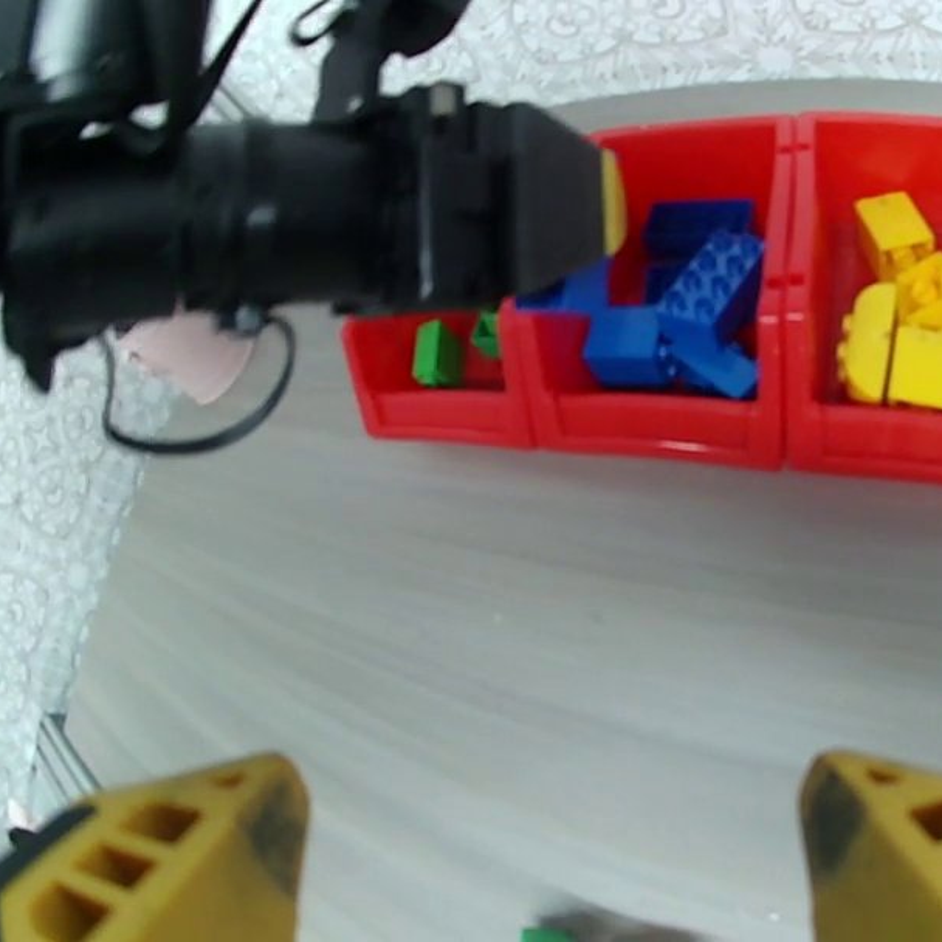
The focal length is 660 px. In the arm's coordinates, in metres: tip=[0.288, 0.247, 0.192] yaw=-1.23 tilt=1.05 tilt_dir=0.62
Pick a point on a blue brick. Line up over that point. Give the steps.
Blue brick: at (705, 305)
Where the gripper would land: (761, 789)
Gap right in the image ≈ 0.011 m (measured parallel to the ground, though from here the point appears left of the landing spot)
Gap up in the image ≈ 0.201 m
Image right, in the arm's axes = (cos(yaw), sin(yaw)) = (cos(-1.23), sin(-1.23)) = (0.334, -0.942)
Image up, in the arm's axes = (-sin(yaw), cos(yaw)) = (0.942, 0.334)
Move = gap right · image right + gap up · image up = 0.011 · (0.334, -0.942) + 0.201 · (0.942, 0.334) = (0.193, 0.057) m
Target = tip + move = (0.288, 0.247) + (0.193, 0.057) = (0.481, 0.304) m
Length of the move = √(0.193² + 0.057²) = 0.201 m
Lined up already (within 0.02 m)? 0.201 ≥ 0.02, so no
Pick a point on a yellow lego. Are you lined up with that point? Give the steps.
Yellow lego: at (894, 233)
Where the gripper would land: (761, 789)
Gap right in the image ≈ 0.114 m
Gap up in the image ≈ 0.237 m
Image right, in the arm's axes = (cos(yaw), sin(yaw)) = (cos(-1.23), sin(-1.23)) = (0.334, -0.942)
Image up, in the arm's axes = (-sin(yaw), cos(yaw)) = (0.942, 0.334)
Move = gap right · image right + gap up · image up = 0.114 · (0.334, -0.942) + 0.237 · (0.942, 0.334) = (0.261, -0.028) m
Target = tip + move = (0.288, 0.247) + (0.261, -0.028) = (0.549, 0.219) m
Length of the move = √(0.261² + (-0.028)²) = 0.262 m
Lined up (within 0.02 m)? 0.262 ≥ 0.02, so no
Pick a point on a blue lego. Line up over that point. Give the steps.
Blue lego: at (679, 226)
Where the gripper would land: (761, 789)
Gap right in the image ≈ 0.001 m
Gap up in the image ≈ 0.291 m
Image right, in the arm's axes = (cos(yaw), sin(yaw)) = (cos(-1.23), sin(-1.23)) = (0.334, -0.942)
Image up, in the arm's axes = (-sin(yaw), cos(yaw)) = (0.942, 0.334)
Move = gap right · image right + gap up · image up = 0.001 · (0.334, -0.942) + 0.291 · (0.942, 0.334) = (0.274, 0.096) m
Target = tip + move = (0.288, 0.247) + (0.274, 0.096) = (0.562, 0.343) m
Length of the move = √(0.274² + 0.096²) = 0.290 m
Lined up already (within 0.02 m)? 0.290 ≥ 0.02, so no
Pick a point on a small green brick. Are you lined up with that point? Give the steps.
Small green brick: at (439, 350)
Where the gripper would land: (761, 789)
Gap right in the image ≈ -0.150 m
Gap up in the image ≈ 0.247 m
Image right, in the arm's axes = (cos(yaw), sin(yaw)) = (cos(-1.23), sin(-1.23)) = (0.334, -0.942)
Image up, in the arm's axes = (-sin(yaw), cos(yaw)) = (0.942, 0.334)
Move = gap right · image right + gap up · image up = -0.150 · (0.334, -0.942) + 0.247 · (0.942, 0.334) = (0.183, 0.224) m
Target = tip + move = (0.288, 0.247) + (0.183, 0.224) = (0.471, 0.471) m
Length of the move = √(0.183² + 0.224²) = 0.289 m
Lined up (within 0.02 m)? 0.289 ≥ 0.02, so no
